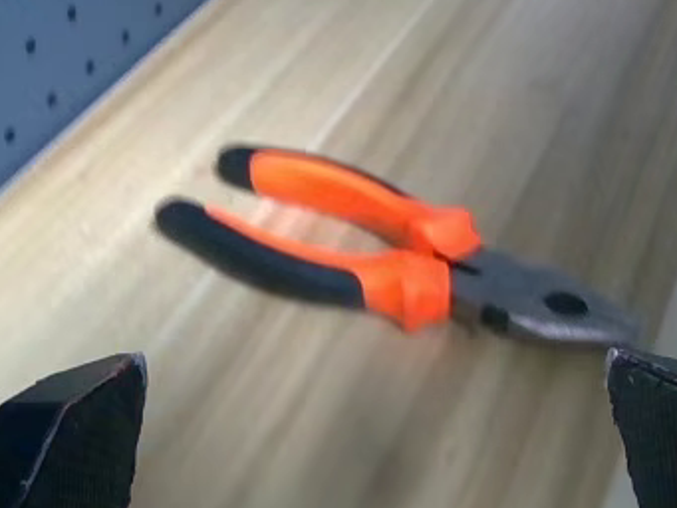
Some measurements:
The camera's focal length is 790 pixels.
Seen from the camera, which is farther off, the pliers at pixel (x=419, y=288) or the spot at (x=330, y=120)? spot at (x=330, y=120)
Can you tell how far the spot at (x=501, y=169) is from the camera? Report lengths in m. 0.296
At what distance from the camera does the spot at (x=118, y=370) appear? Report lengths in m. 0.095
How much distance separates the camera from the spot at (x=388, y=356)? Report lengths in m. 0.243
Compared with the spot at (x=338, y=487), is the spot at (x=431, y=197) farther from the camera? Yes.
At what distance from the camera does the spot at (x=570, y=439) appear? Report lengths in m. 0.224
